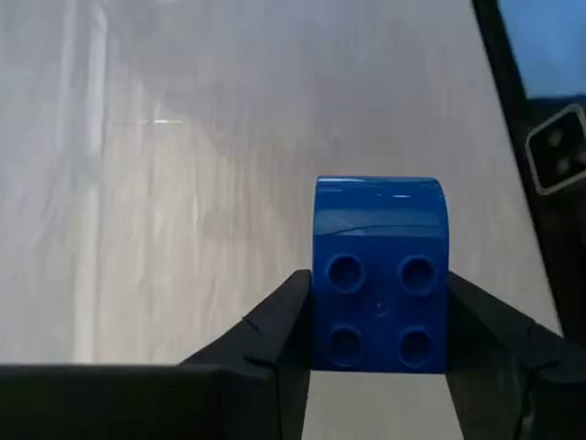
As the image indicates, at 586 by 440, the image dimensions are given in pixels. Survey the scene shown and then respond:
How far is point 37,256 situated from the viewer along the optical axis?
0.206 metres

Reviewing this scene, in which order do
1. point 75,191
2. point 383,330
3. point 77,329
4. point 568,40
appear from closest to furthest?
1. point 383,330
2. point 77,329
3. point 75,191
4. point 568,40

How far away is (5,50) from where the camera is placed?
24.3 centimetres

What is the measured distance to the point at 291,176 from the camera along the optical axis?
9.27 inches

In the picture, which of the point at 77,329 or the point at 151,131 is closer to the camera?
the point at 77,329

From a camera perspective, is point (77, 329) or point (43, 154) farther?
point (43, 154)

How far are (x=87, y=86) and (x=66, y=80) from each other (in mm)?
12

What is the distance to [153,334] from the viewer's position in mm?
199

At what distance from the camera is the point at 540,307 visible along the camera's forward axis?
0.224m

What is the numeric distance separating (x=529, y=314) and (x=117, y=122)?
26.5 cm

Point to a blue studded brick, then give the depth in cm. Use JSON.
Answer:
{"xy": [380, 271], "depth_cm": 8.5}

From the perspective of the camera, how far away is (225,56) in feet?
0.850

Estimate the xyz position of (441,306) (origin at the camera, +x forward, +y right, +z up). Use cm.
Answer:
(8.5, 3.3, -1.9)

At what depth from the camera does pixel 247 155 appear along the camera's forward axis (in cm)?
23.7

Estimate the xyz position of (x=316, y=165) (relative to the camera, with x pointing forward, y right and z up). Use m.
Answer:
(0.240, 0.015, 0.033)

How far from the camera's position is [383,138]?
9.91 inches

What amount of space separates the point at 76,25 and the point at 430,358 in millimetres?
280

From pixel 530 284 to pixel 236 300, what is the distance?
0.175m
